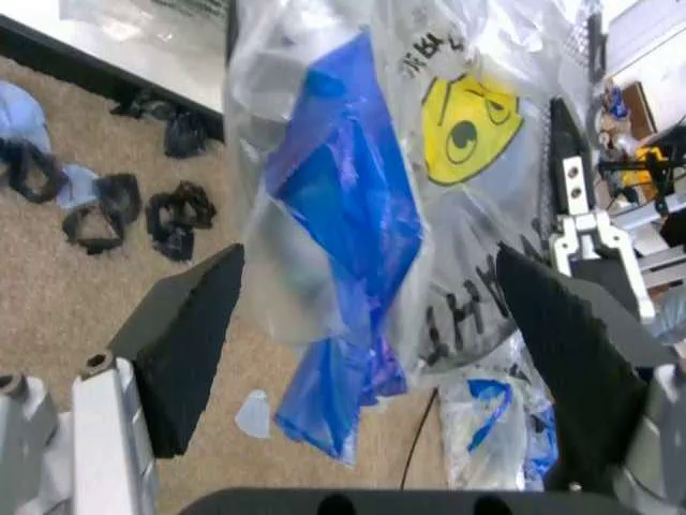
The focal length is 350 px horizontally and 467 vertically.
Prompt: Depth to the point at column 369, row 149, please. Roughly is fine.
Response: 15 cm

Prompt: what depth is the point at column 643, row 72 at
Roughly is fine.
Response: 310 cm

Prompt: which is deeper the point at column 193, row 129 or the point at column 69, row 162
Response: the point at column 193, row 129

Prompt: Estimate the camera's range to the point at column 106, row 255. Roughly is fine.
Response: 45 cm

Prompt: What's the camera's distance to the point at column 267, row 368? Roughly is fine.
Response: 57 cm

